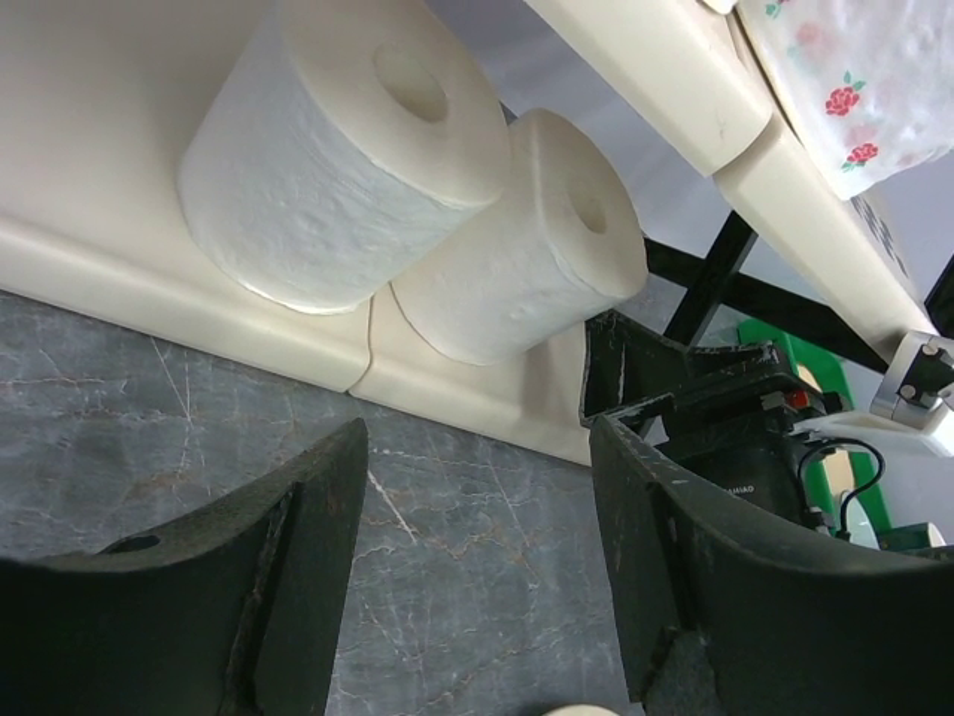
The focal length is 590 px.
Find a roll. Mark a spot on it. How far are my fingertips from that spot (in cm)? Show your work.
Where the fingertips would meet: at (478, 433), depth ≈ 14.9 cm
Roll: at (349, 142), depth ≈ 19.5 cm
Forward = object depth - fingertip depth = 19.5 - 14.9 = 4.6 cm
Right of the fingertips ≈ -4.4 cm
Down from the fingertips ≈ -9.2 cm
Straight-line distance = √(forward² + right² + down²) = √(4.6² + (-4.4)² + (-9.2)²) = 11.2 cm
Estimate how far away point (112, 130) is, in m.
0.24
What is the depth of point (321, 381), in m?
0.29
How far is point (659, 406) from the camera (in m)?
0.28
